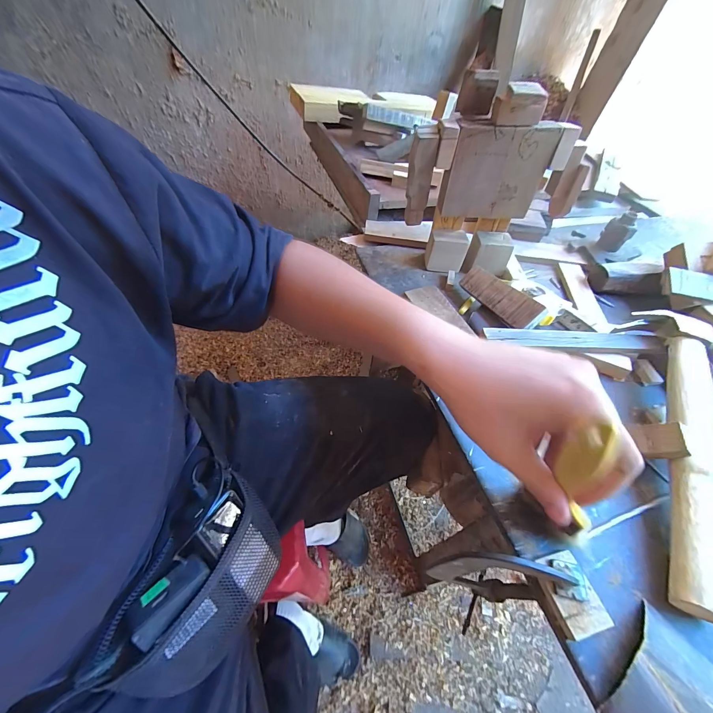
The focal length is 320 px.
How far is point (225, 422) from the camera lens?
1.460ft

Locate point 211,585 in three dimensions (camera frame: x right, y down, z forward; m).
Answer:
(-0.147, 0.233, 0.322)

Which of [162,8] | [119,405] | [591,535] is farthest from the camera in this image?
[162,8]

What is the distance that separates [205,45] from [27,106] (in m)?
0.944

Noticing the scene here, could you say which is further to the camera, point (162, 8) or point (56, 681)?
point (162, 8)

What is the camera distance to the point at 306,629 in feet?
2.141

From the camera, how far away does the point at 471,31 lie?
2.822 feet

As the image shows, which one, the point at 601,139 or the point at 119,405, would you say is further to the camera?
the point at 601,139

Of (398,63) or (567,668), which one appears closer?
(567,668)

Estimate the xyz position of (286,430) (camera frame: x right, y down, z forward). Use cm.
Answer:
(-10.2, 10.7, 45.7)

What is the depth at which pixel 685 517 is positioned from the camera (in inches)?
9.66

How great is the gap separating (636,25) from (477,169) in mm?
1059

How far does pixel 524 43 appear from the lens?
3.250 feet

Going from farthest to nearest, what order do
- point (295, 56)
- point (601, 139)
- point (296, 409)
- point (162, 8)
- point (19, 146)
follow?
point (601, 139) > point (295, 56) > point (162, 8) > point (296, 409) > point (19, 146)

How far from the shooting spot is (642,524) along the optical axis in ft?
0.868

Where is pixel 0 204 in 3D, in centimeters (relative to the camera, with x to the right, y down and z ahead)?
(-16.6, -7.1, 14.7)

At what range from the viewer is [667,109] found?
1068 mm

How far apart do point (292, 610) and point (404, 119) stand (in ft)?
3.353

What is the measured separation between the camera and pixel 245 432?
44.4 cm

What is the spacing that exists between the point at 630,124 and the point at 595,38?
300 mm

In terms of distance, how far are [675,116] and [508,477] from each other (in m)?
1.564

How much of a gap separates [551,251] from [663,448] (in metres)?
0.349

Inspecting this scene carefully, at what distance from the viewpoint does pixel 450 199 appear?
39.4 centimetres
